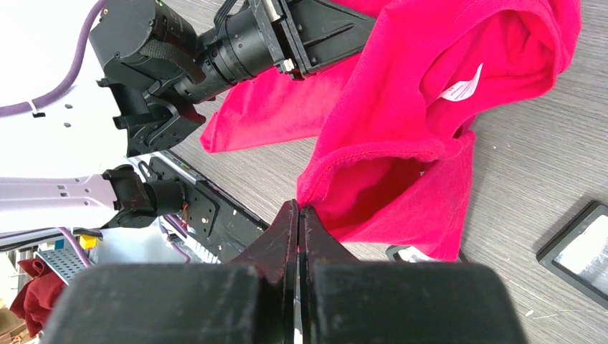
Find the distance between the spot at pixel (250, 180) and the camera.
48.1 cm

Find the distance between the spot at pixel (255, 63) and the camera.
28.4 cm

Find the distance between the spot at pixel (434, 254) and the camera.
31.9 cm

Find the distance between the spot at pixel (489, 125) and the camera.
30.2 cm

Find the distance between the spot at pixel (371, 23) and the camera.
25.7 cm

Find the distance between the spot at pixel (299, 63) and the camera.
26.5 cm

